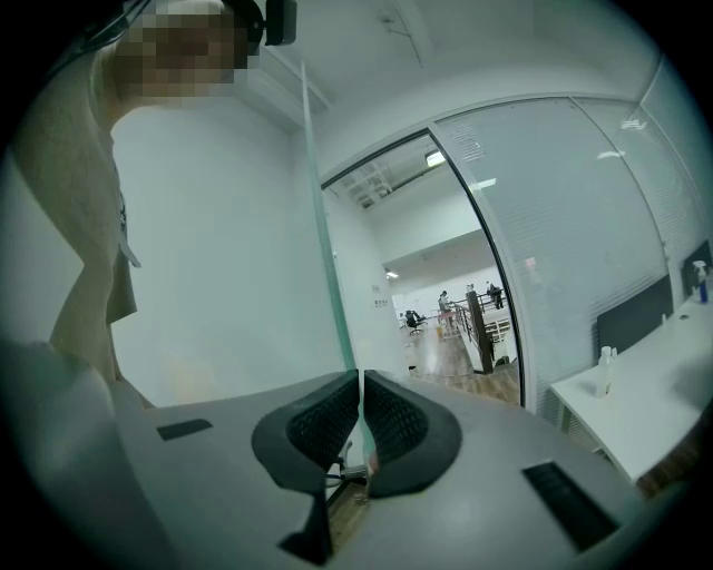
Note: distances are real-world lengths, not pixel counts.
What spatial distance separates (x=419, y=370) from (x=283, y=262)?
10.397 feet

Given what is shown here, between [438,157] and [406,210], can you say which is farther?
[406,210]

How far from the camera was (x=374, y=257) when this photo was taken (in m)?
2.68

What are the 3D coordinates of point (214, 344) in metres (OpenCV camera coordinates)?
(-0.480, 0.192, 0.438)

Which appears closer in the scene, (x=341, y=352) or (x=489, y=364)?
(x=341, y=352)

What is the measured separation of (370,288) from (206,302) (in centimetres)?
183.5

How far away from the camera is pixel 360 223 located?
8.409 feet

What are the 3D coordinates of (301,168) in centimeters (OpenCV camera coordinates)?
(-49.2, -99.1, 120.5)

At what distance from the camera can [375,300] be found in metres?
2.22

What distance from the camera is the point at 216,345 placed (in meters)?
0.44

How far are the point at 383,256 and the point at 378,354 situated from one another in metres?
1.64

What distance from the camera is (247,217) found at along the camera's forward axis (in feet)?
2.13

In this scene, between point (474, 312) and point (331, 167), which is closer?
point (331, 167)

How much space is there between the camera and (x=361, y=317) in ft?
5.73

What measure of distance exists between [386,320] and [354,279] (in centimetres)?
82.7

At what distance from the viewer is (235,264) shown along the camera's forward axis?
1.861ft

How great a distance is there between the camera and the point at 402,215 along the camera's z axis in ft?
8.74
